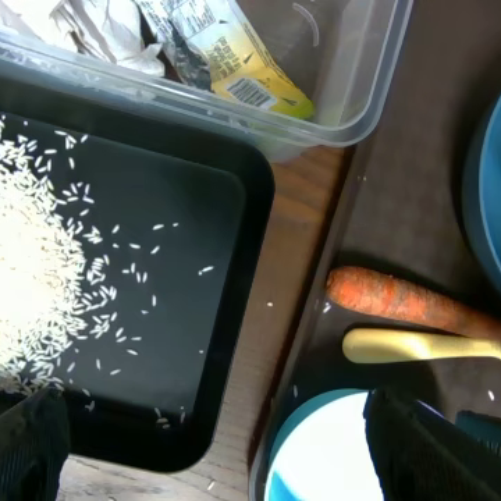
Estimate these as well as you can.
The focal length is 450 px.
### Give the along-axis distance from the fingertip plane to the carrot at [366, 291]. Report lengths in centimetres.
approx. 16.0cm

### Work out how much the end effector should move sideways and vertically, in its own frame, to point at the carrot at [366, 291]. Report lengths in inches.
3.6in right, then 2.7in down

